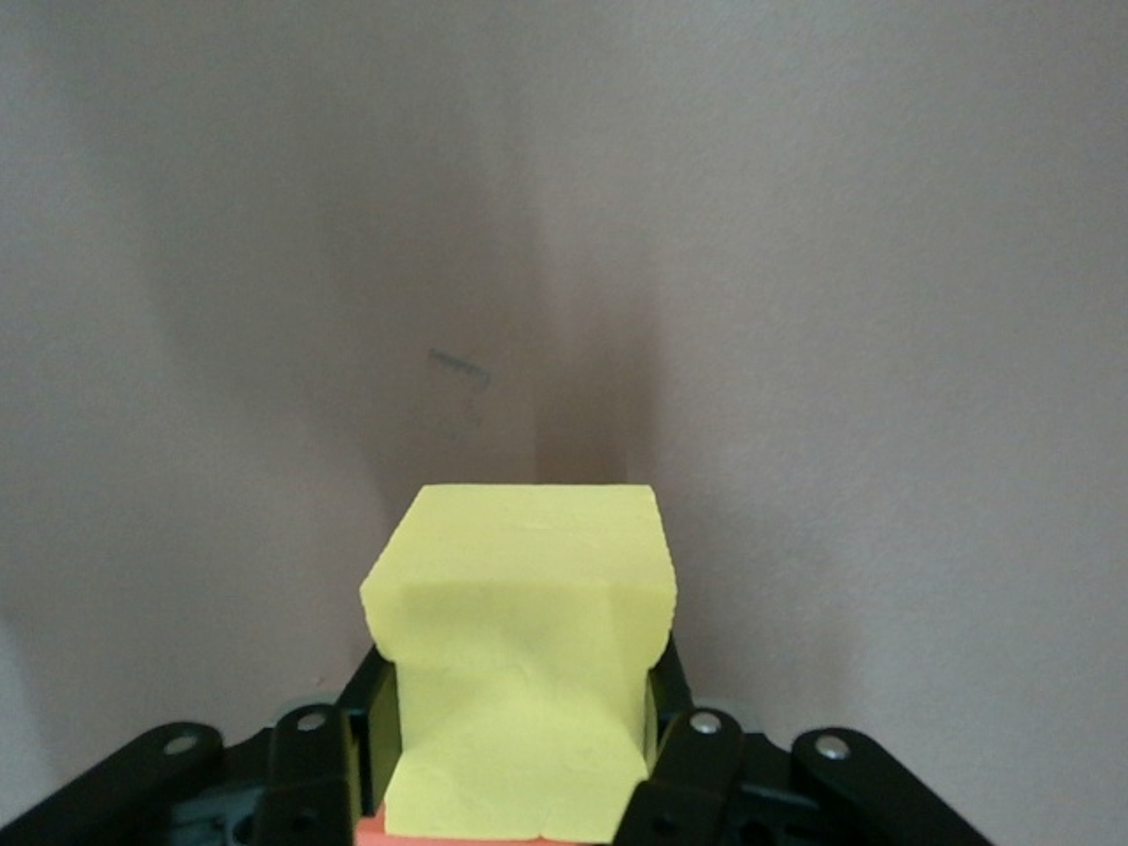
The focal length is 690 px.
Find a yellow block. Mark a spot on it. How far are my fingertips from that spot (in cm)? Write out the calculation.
Where the fingertips would meet: pixel (526, 688), depth ≈ 16.4 cm
Yellow block: pixel (519, 600), depth ≈ 14.0 cm
Forward = object depth - fingertip depth = 14.0 - 16.4 = -2.4 cm
Right of the fingertips ≈ 0.0 cm
Down from the fingertips ≈ -2.7 cm
Total distance = √(forward² + right² + down²) = √((-2.4)² + 0.0² + (-2.7)²) = 3.6 cm
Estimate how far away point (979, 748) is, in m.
0.22
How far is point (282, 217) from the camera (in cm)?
20.1
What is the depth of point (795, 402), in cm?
20.1
